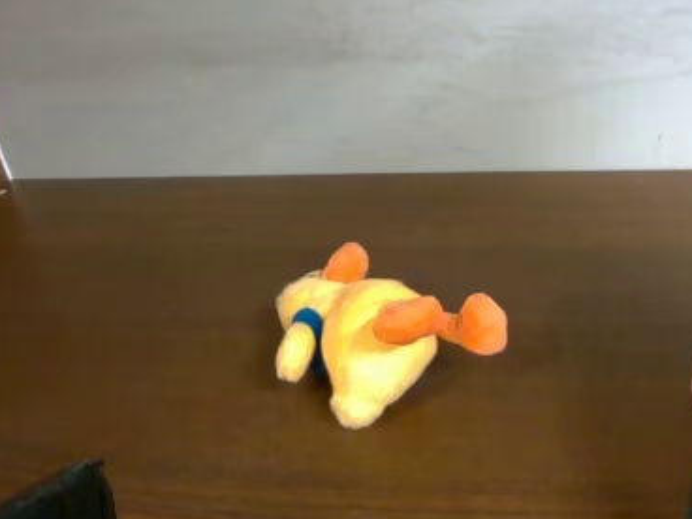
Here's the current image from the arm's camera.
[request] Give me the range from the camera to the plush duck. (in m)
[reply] About 0.319 metres.
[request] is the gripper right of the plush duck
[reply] yes
